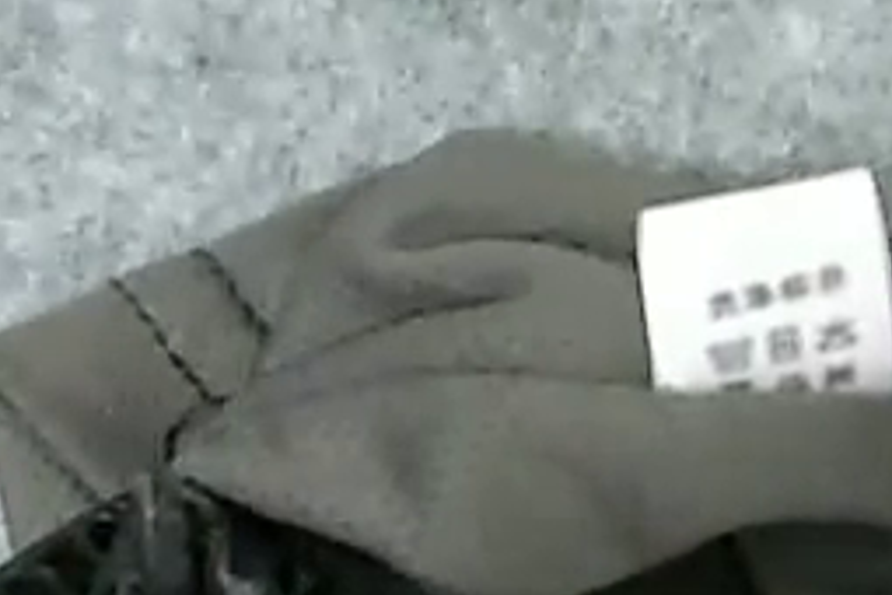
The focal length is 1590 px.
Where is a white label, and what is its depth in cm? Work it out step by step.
Pixel: (771, 285)
Edges: (754, 185), (781, 386)
Size in pixels = √((781 − 754)² + (386 − 185)²) = 203 px
True size ≈ 1.5 cm
Distance from the camera = focal length × true size ÷ size in pixels = 1590 × 1.5 ÷ 203 = 11.7 cm
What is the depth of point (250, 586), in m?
0.12
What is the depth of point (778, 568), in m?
0.12
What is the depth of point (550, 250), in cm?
11.9
